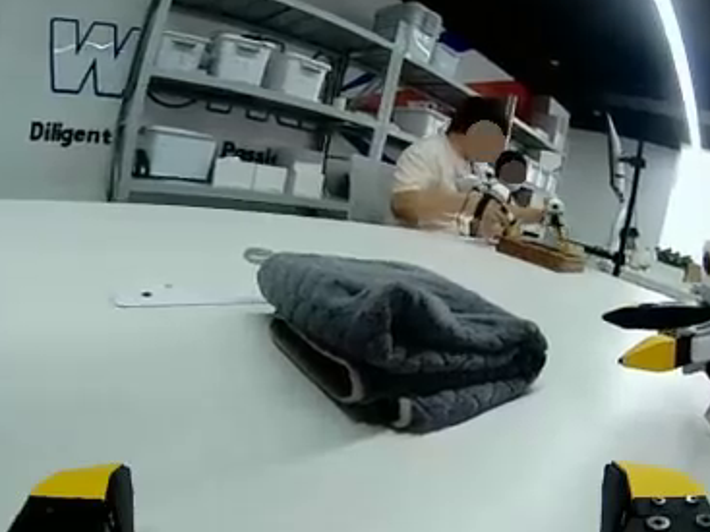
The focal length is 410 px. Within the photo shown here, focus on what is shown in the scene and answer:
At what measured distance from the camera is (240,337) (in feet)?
0.970

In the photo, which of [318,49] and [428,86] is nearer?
[318,49]

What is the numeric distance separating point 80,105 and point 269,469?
2588mm

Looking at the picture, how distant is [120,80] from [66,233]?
2149mm

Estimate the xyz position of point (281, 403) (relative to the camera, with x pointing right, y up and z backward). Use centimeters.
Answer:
(-4.3, -7.9, -22.3)

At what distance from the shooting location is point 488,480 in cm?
18.2

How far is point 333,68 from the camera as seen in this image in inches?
115.45

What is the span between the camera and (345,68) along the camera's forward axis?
2.969 metres

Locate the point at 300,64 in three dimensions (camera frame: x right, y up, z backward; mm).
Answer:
(-307, 1135, -2093)

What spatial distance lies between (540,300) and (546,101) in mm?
5230

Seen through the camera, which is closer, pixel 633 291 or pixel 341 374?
pixel 341 374

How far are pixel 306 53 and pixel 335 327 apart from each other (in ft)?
9.927

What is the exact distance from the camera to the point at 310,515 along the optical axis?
14.2cm

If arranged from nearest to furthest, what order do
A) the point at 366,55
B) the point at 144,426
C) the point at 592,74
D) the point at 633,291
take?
the point at 144,426, the point at 633,291, the point at 366,55, the point at 592,74

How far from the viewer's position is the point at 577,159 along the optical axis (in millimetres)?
5796

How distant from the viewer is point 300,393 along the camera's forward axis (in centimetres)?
23.8

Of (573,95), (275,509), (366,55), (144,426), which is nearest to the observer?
(275,509)

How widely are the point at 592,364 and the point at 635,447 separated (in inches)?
7.02

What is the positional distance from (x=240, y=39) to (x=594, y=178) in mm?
5751

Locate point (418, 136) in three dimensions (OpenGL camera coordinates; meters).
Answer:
(0.494, 1.018, -3.063)

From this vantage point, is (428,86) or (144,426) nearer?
(144,426)

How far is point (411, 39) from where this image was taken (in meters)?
2.598

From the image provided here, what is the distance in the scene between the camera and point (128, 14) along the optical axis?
187.8 centimetres
